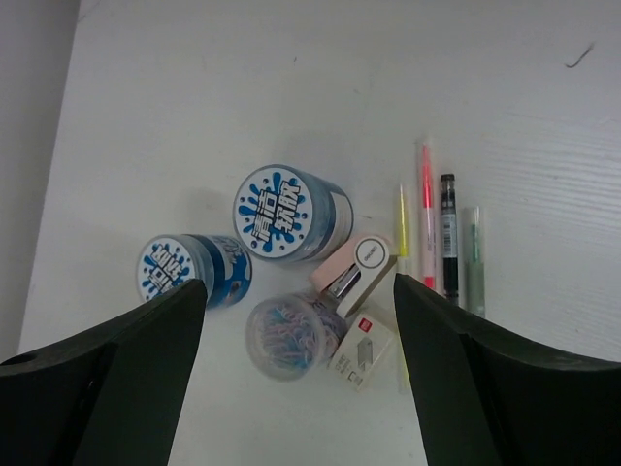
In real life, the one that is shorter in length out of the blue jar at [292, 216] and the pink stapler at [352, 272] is the pink stapler.
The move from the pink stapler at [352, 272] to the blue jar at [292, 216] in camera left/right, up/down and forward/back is 0.04 m to the left, 0.04 m up and 0.03 m back.
